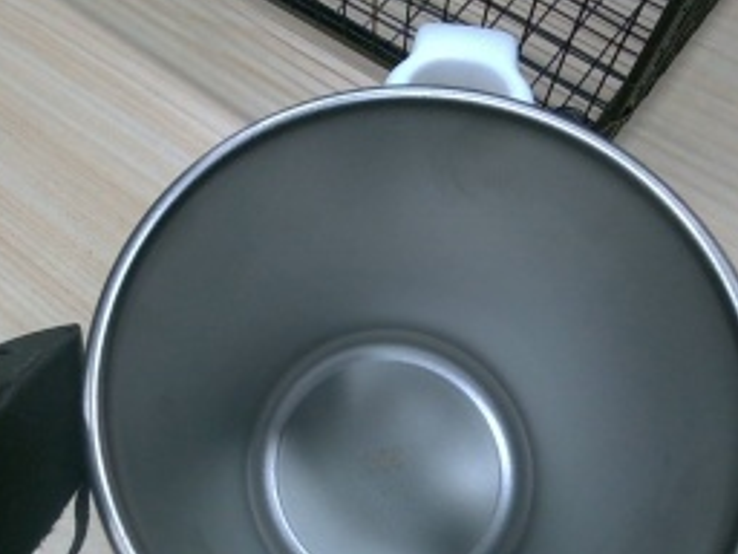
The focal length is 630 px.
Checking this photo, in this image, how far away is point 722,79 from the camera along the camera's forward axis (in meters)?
0.23

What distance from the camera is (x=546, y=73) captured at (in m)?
0.22

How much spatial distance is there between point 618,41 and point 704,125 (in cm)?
4.4

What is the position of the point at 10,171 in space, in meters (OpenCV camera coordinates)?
(-0.124, -0.036, 0.210)

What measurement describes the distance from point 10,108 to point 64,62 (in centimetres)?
2.7

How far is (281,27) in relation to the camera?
24.0 cm

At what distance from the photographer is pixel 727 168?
216mm

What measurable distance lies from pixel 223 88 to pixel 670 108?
0.519 ft

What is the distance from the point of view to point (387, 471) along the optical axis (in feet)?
0.36

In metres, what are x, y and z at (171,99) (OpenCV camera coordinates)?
(-0.071, -0.064, 0.225)

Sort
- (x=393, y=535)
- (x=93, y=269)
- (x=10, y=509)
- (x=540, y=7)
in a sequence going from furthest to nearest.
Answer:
(x=540, y=7)
(x=93, y=269)
(x=393, y=535)
(x=10, y=509)

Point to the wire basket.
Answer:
(531, 12)

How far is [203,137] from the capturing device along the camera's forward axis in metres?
0.22

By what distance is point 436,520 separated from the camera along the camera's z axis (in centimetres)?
10.6

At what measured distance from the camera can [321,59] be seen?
233 millimetres

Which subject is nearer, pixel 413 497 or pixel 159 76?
pixel 413 497

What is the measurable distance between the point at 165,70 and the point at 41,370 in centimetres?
18.7

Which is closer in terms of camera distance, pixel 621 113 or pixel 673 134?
pixel 621 113
